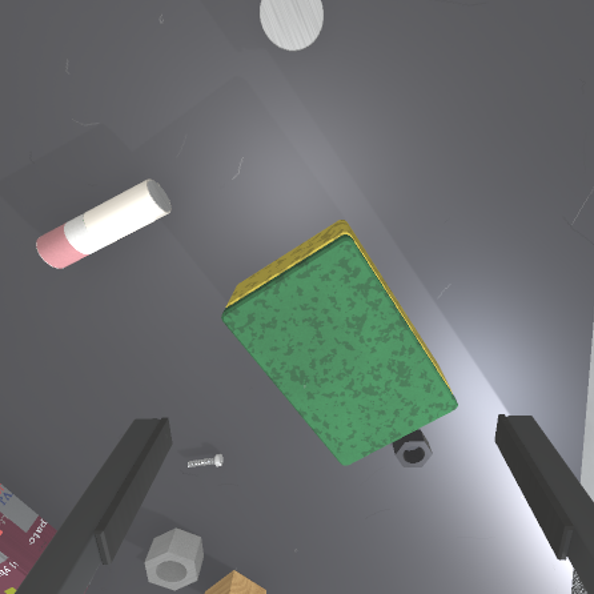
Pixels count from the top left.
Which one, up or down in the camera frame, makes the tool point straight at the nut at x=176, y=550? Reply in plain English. Down, toward the nut at x=176, y=550.
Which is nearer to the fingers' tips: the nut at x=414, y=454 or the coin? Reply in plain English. My pick is the nut.
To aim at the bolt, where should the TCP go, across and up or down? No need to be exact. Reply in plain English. It needs 6 cm left and 7 cm down.
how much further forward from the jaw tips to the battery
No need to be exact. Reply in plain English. I'd say 5 cm.
